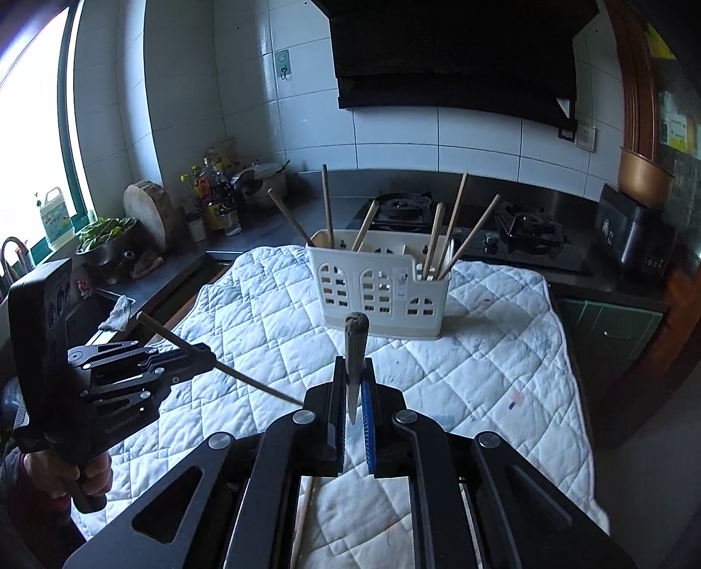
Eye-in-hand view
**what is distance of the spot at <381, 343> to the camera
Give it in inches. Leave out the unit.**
15.7

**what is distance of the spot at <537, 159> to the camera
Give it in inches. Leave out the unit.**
29.4

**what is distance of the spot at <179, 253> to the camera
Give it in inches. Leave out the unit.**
32.1

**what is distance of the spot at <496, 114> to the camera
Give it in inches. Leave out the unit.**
27.9

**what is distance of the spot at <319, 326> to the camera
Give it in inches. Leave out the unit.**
17.4

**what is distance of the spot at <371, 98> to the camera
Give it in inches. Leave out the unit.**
30.4

